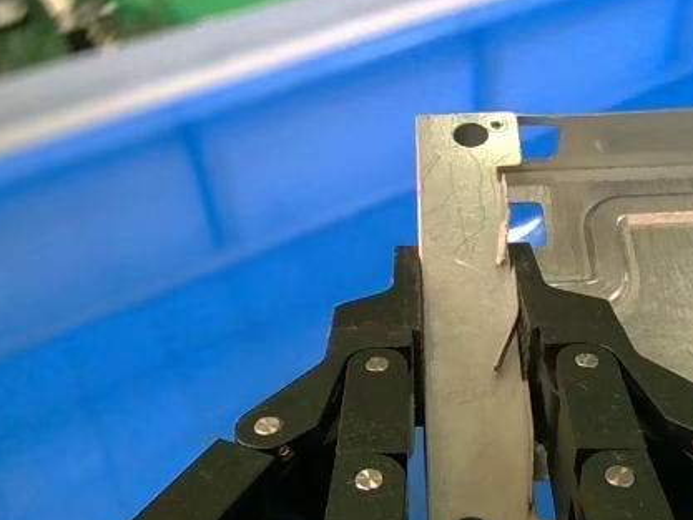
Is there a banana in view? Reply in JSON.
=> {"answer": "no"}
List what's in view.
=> Black gripper fingers, a silver metal part, a blue bin
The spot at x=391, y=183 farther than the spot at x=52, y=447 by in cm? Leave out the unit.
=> 6
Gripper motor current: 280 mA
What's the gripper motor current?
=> The gripper motor current is 280 mA.
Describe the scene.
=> Two black jointed gripper fingers are on either side of the edge of a scratched, silver metal part. Behind them is a blue plastic bin with a blurred rim, and a bit of green shows beyond it.
